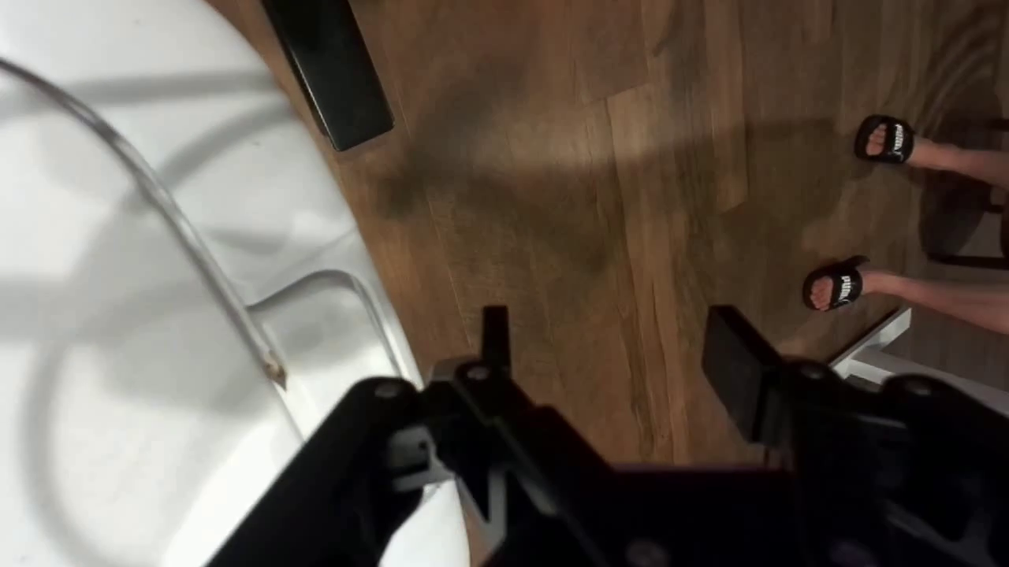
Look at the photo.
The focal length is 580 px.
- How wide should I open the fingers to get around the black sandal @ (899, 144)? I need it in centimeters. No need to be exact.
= 11
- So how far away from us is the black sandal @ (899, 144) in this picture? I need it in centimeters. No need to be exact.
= 143
